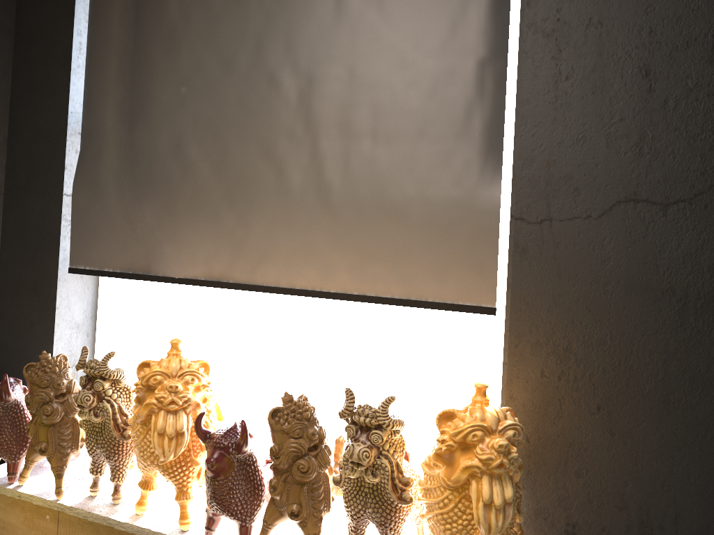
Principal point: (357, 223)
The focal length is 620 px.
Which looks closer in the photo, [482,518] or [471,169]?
[482,518]

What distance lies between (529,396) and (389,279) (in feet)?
2.35

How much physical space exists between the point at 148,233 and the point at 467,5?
5.89ft

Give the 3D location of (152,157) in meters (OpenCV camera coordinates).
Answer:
(-0.98, -0.32, 2.96)

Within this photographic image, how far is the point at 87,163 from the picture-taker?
3.15m

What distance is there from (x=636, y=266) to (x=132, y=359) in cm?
353

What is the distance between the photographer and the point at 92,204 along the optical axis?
10.2 ft

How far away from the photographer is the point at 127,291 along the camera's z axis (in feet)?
14.0

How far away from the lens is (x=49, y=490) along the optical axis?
2377mm

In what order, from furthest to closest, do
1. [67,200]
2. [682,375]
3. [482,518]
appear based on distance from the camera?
[67,200] > [682,375] > [482,518]

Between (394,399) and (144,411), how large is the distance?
854mm

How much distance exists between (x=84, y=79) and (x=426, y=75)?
193 centimetres

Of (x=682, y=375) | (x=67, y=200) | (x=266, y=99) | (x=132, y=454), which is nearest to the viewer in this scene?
(x=682, y=375)

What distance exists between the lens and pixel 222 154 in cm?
283

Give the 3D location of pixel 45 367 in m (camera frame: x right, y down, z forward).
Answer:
(-1.18, 0.55, 2.35)

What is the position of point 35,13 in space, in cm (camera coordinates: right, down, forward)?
(-174, -113, 333)

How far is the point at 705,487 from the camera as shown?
1.86 metres

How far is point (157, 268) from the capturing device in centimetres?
295

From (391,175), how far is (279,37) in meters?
0.83

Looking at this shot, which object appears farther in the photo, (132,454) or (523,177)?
(132,454)

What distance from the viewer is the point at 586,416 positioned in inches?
78.6

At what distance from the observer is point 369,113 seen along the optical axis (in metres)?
2.57

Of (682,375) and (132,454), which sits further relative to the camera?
(132,454)
